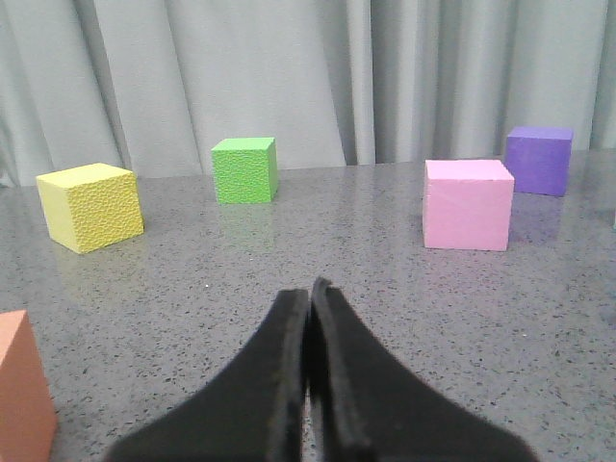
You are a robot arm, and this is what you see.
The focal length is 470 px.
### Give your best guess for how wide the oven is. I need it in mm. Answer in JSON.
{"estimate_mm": null}

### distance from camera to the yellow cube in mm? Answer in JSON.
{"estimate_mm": 399}

